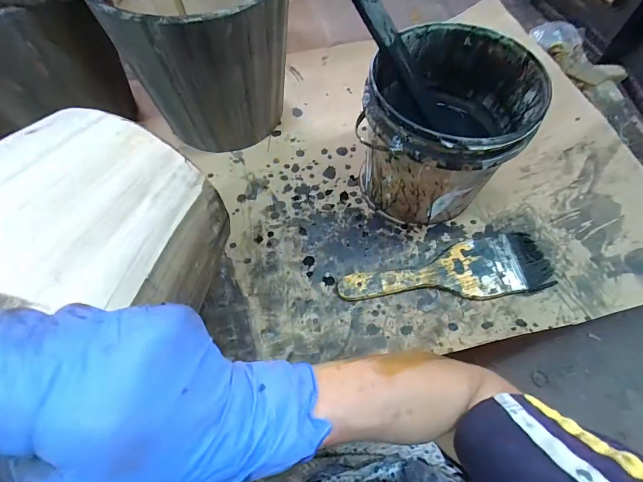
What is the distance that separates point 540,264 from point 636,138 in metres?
0.30

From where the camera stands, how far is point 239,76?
15.89 inches

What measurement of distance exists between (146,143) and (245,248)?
8.08 inches

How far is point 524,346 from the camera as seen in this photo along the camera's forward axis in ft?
3.44

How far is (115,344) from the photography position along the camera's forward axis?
13.0 cm

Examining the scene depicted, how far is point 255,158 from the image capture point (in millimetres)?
506

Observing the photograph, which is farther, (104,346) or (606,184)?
(606,184)

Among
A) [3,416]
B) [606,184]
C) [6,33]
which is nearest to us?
[3,416]

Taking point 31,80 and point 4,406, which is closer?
point 4,406

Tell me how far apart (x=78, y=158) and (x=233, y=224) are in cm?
24.3

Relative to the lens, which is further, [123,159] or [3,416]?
[123,159]

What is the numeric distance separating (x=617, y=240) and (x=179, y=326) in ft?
1.60

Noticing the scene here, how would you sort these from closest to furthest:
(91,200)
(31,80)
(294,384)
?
(294,384)
(91,200)
(31,80)

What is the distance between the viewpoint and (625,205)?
410mm

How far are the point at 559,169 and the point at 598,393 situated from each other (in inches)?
35.51

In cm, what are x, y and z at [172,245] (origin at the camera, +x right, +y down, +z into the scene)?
(-10.5, 0.3, 24.3)

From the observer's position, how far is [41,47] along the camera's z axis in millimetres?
366

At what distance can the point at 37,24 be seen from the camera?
348 millimetres

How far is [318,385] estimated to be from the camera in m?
0.20

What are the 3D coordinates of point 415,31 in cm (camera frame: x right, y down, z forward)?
(10.4, -23.1, 38.1)

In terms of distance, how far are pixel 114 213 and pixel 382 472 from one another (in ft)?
1.42

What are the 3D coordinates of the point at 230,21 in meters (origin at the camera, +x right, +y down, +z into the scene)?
(-0.091, -0.217, 0.342)

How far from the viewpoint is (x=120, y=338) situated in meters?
0.13
